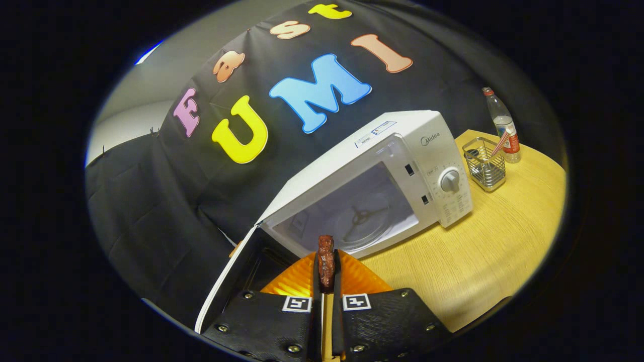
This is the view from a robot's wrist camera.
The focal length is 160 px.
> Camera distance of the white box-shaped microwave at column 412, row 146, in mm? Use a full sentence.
The white box-shaped microwave at column 412, row 146 has a depth from the camera of 182 mm.
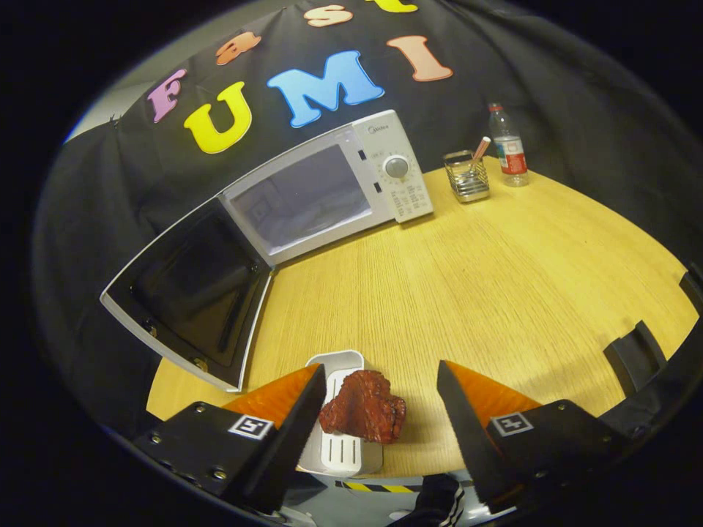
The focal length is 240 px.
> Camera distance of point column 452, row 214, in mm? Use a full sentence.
Point column 452, row 214 has a depth from the camera of 428 mm.
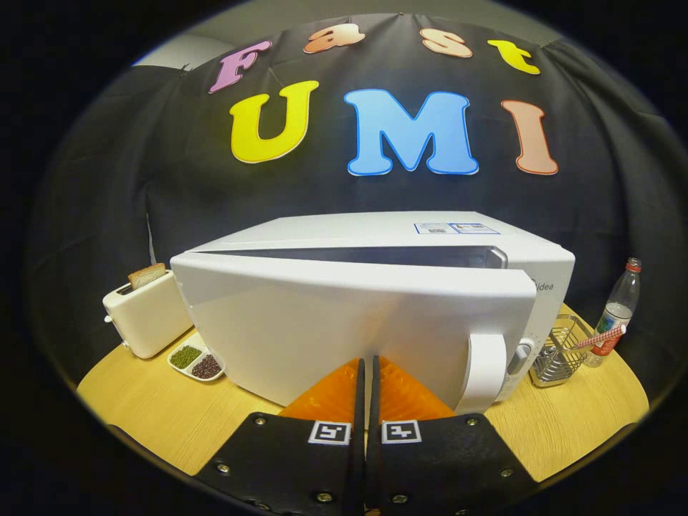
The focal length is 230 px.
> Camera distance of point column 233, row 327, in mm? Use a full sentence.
Point column 233, row 327 has a depth from the camera of 189 mm.
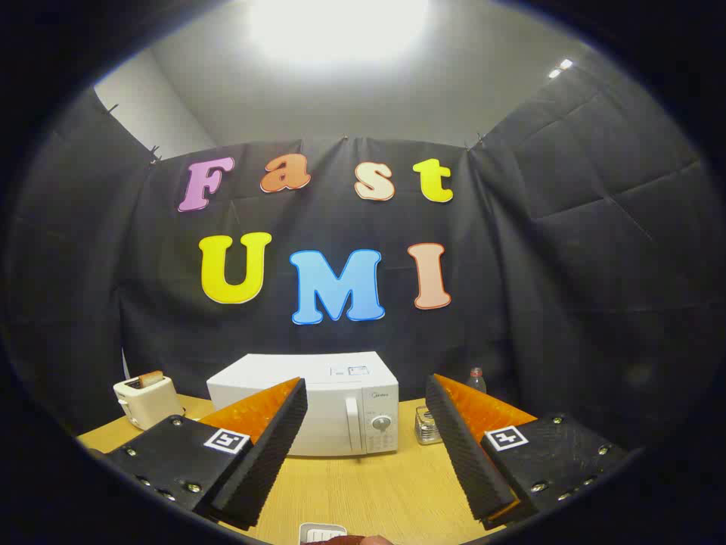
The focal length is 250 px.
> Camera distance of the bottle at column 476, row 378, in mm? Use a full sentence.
The bottle at column 476, row 378 has a depth from the camera of 487 mm.
